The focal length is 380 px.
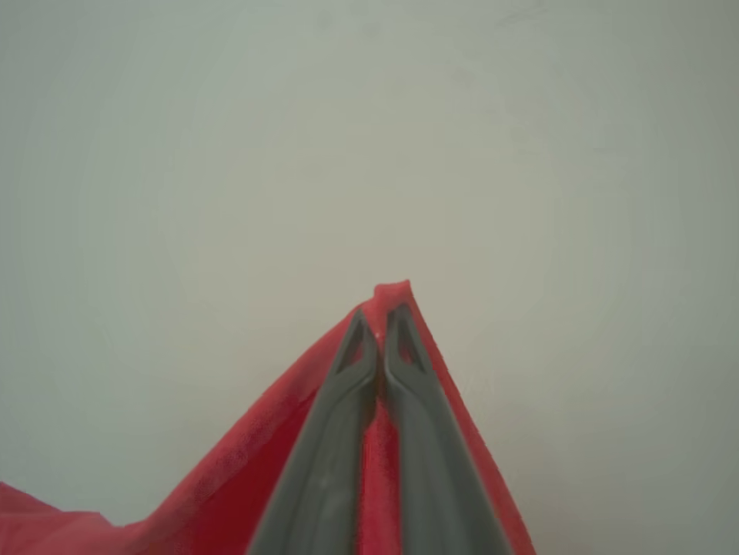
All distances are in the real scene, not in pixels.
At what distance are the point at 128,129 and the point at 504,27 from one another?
1.477 feet

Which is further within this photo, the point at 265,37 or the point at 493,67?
the point at 265,37

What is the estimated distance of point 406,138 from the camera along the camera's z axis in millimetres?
399

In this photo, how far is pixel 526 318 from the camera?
1.212 ft

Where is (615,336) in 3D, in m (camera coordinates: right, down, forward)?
(0.225, 0.053, 0.324)

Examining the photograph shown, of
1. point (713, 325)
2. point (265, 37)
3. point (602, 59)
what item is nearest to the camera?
point (713, 325)

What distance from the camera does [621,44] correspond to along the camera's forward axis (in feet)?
1.070

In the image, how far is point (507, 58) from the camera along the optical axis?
14.18 inches

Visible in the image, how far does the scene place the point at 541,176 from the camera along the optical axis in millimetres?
357

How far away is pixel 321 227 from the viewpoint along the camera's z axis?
1.455 ft

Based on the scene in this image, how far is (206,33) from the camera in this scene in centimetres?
45.7

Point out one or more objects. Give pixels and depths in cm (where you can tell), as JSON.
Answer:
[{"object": "garment", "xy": [250, 478]}, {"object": "plain pale wall", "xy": [595, 192], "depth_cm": 33.9}]

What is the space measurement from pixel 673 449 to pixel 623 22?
1.209 feet

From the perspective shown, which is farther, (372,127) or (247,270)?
(247,270)

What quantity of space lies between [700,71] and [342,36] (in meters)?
0.330

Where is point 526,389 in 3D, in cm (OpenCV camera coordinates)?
(16.0, 11.4, 36.5)

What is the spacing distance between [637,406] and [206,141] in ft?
1.739

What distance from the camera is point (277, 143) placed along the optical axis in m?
0.441
